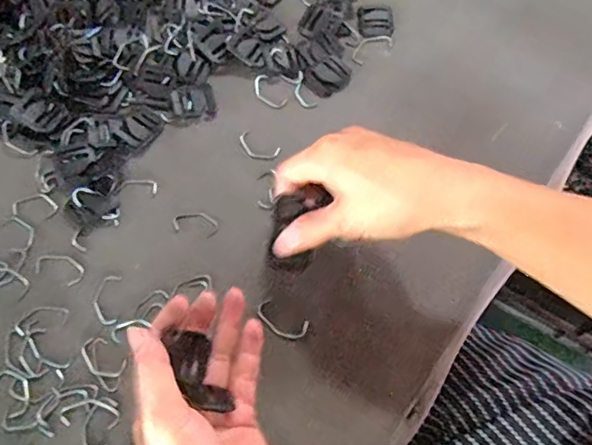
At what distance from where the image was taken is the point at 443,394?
461mm

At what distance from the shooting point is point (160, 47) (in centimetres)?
44.9

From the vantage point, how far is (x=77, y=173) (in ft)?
1.320

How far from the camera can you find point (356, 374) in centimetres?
36.0

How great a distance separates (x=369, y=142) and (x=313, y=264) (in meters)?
0.109

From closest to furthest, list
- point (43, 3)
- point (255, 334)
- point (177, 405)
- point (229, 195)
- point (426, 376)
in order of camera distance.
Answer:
point (177, 405) → point (255, 334) → point (426, 376) → point (229, 195) → point (43, 3)

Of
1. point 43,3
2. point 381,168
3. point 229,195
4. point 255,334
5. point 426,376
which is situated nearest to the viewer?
point 381,168

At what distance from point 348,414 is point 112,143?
0.871 feet

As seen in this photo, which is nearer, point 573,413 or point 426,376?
point 426,376

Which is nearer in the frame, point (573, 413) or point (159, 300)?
point (159, 300)

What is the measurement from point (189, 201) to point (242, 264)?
0.066 m

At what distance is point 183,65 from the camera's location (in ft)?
1.456

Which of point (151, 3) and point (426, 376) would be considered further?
point (151, 3)

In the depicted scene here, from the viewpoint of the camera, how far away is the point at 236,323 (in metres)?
0.329

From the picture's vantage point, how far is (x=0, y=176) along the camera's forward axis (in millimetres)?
407

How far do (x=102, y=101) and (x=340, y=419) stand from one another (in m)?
0.301

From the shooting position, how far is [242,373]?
1.040 ft

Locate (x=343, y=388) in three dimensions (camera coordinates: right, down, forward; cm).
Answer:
(3.2, 11.1, 35.6)

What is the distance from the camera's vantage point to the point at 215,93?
1.439 ft

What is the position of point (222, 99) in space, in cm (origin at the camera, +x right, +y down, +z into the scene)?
(-6.0, -10.1, 43.7)

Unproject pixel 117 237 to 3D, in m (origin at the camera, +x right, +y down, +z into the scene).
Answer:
(-0.129, 0.011, 0.386)

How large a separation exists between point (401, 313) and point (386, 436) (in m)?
0.081

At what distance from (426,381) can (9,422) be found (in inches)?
10.58
